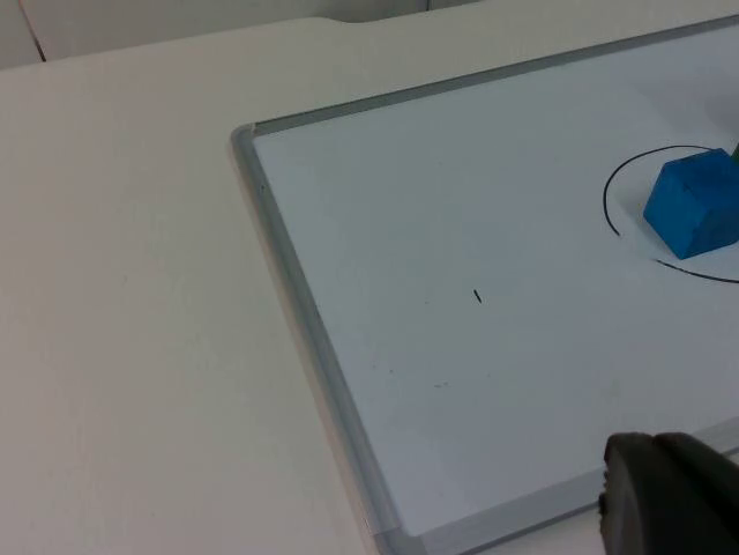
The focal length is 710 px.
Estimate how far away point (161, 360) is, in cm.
45.4
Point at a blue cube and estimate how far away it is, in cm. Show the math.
Position in the image: (695, 202)
Edge pixels: (682, 159), (708, 251)
Apparent span = sqrt((708 - 682)^2 + (251 - 159)^2) = 96 px
Physical span ≈ 6.7 cm
Depth = focal length * physical span / apparent span = 710 * 6.7 / 96 = 49.6 cm
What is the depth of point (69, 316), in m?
0.477
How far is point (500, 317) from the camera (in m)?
0.472
